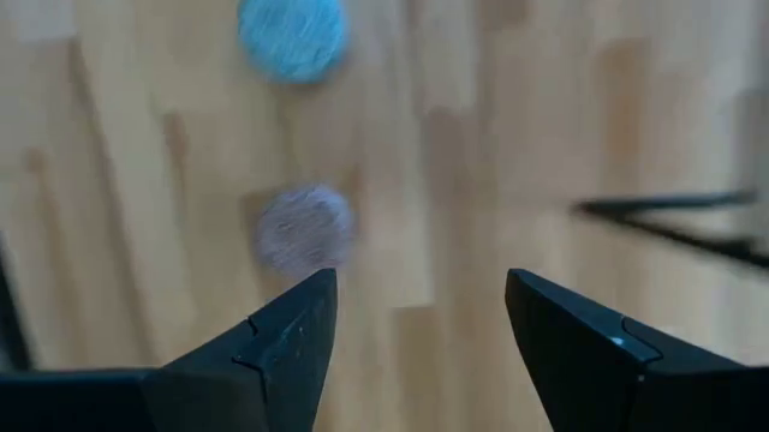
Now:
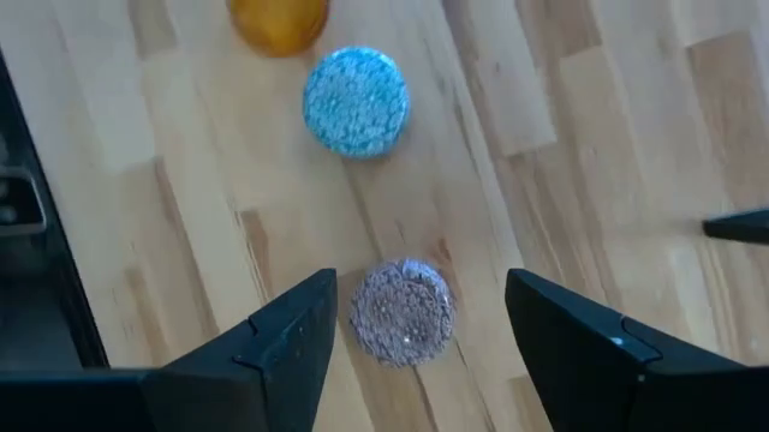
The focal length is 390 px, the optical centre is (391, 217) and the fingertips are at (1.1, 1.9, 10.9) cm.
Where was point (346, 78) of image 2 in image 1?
out of view
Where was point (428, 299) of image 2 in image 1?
[331, 223]
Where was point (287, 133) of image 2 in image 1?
[221, 36]
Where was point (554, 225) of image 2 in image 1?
[457, 182]
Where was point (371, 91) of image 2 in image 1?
[311, 11]
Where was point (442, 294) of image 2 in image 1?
[345, 221]
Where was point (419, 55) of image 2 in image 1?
out of view
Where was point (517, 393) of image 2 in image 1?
[399, 319]
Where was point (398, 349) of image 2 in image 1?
[295, 263]
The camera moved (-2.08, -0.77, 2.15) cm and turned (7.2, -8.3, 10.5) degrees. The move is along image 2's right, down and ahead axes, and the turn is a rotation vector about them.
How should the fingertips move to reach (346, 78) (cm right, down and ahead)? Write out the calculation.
In image 1: out of view, so can't triangulate
Depth by eye ≈ 21.9 cm
Right of the camera = (x - centre x) * depth / focal length = (346 - 391) * 21.9 / 390 = -2.5 cm
Down from the camera = (y - centre y) * depth / focal length = (78 - 217) * 21.9 / 390 = -7.8 cm
From the fingertips = (right, down, depth) - fingertips = (-2.5, -7.8, 21.9) - (1.1, 1.9, 10.9) = (-3.6, -9.7, 11.0) cm
Between the fingers? no
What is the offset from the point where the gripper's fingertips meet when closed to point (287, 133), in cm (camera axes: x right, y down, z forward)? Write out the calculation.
In image 1: (221, 36)
Lens distortion: small
Without the rotation = (221, 36) rotated by (-7.2, 8.3, -10.5) degrees = (267, 125)
Parallax in x = 267 - 287 = -20 px
Pixels from centre = 267 - 391 = -124 px
Depth = (focal length * move right - pixels from centre * move ahead) / parallax = (390 * (-2.08) - (-124) * 2.15) / (-20) = (-811.2 - (-266.6)) / (-20) = -544.6 / (-20) = 27.2 cm
Right of the camera = (x - centre x) * depth / focal length = (287 - 391) * 27.2 / 390 = -7.3 cm
Down from the camera = (y - centre y) * depth / focal length = (133 - 217) * 27.2 / 390 = -5.9 cm
From the fingertips = (right, down, depth) - fingertips = (-7.3, -5.9, 27.2) - (1.1, 1.9, 10.9) = (-8.4, -7.8, 16.3) cm
Between the fingers? no
